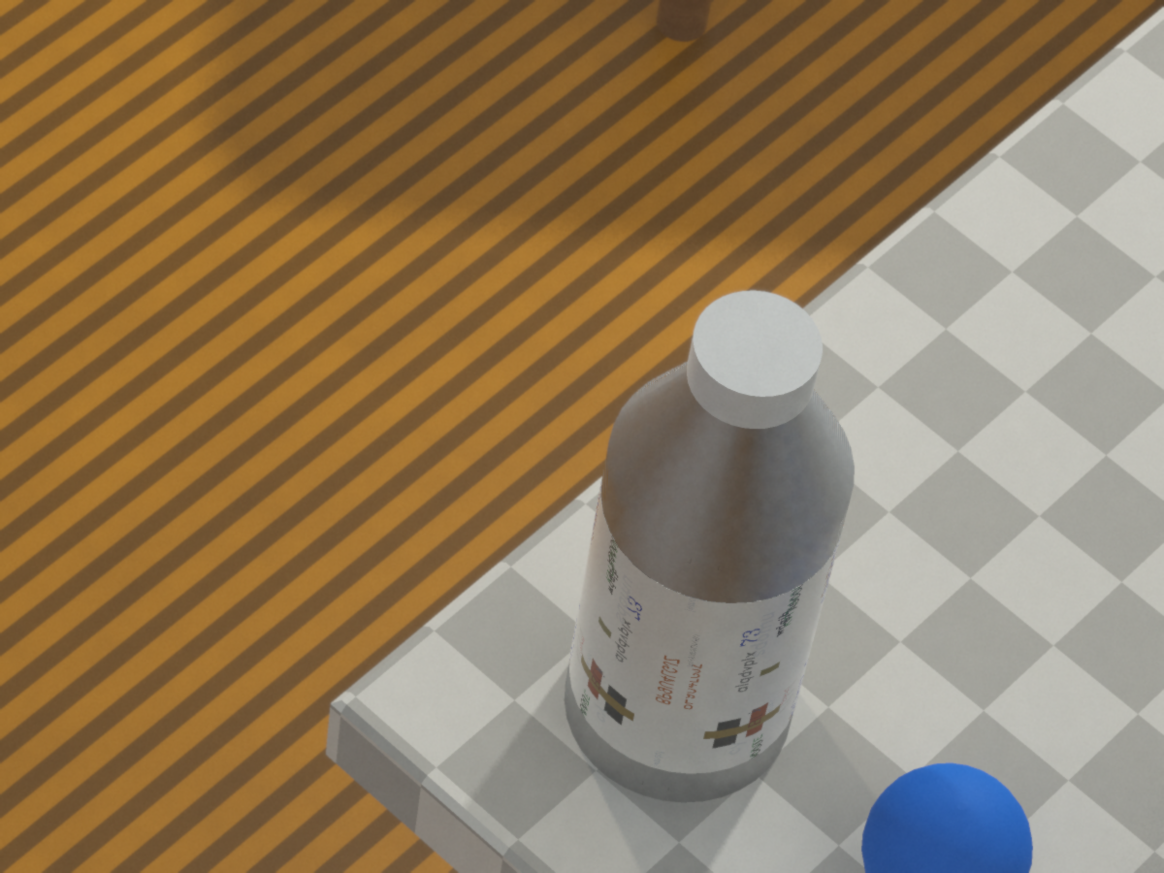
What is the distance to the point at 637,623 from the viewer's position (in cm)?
104.0

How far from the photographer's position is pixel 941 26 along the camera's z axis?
2.347 meters

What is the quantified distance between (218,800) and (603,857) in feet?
3.153

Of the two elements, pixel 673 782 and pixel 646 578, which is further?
pixel 673 782

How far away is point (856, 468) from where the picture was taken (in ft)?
3.817

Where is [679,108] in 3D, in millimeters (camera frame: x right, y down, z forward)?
(52, -176, 2296)

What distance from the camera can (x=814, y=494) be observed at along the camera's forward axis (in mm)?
1007

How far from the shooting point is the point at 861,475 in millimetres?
1162

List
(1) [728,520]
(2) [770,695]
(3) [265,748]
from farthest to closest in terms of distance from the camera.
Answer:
(3) [265,748] → (2) [770,695] → (1) [728,520]

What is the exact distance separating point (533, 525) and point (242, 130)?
0.938 feet

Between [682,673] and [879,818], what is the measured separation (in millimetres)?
64

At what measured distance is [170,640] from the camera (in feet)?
6.815

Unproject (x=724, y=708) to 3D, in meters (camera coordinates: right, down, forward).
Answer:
(0.035, 0.067, 1.061)

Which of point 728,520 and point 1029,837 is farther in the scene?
point 1029,837

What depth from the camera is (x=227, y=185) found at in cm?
223.8

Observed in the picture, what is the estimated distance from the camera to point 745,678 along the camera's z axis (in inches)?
41.40

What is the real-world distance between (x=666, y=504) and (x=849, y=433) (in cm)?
17.4

